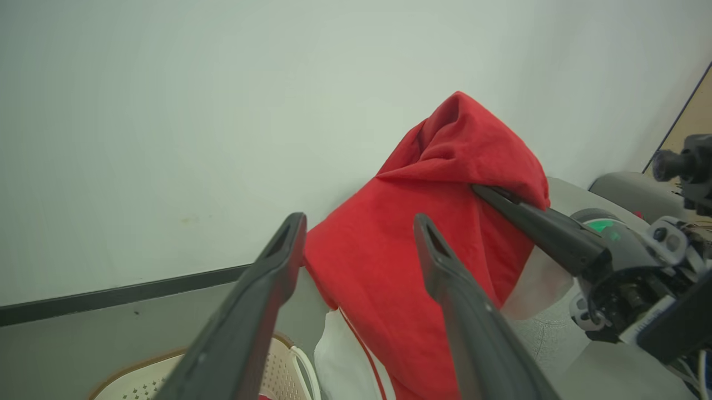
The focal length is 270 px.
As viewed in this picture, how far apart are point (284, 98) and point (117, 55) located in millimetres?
277

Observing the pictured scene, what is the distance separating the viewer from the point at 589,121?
1.361 m

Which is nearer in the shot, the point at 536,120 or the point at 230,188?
the point at 230,188

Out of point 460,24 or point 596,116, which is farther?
point 596,116

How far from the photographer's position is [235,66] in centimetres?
48.5

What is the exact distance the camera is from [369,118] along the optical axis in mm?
688

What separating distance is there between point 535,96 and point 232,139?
107.2cm

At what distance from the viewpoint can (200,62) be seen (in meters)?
0.455

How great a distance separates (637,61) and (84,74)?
213.9 cm

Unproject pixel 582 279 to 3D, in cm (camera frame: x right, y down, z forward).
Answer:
(14.5, 4.3, 16.9)

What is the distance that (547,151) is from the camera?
1299 mm

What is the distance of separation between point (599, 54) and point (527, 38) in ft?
1.861

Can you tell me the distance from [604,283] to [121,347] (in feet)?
2.509

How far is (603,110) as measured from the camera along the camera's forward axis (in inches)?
54.23

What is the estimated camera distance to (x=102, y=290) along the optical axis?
563 mm

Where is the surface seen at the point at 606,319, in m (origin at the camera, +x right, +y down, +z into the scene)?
(0.158, 0.068, 0.163)

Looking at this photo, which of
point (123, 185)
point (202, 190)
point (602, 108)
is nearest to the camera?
point (123, 185)

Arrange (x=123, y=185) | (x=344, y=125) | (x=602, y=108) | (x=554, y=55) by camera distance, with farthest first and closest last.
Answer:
1. (x=602, y=108)
2. (x=554, y=55)
3. (x=344, y=125)
4. (x=123, y=185)

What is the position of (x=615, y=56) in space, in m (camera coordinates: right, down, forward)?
(1.176, -0.717, 1.150)

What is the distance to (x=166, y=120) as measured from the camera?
0.473m

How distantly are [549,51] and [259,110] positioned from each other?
3.244 feet

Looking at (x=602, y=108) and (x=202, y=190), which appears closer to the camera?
(x=202, y=190)

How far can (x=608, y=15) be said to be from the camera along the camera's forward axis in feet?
3.081
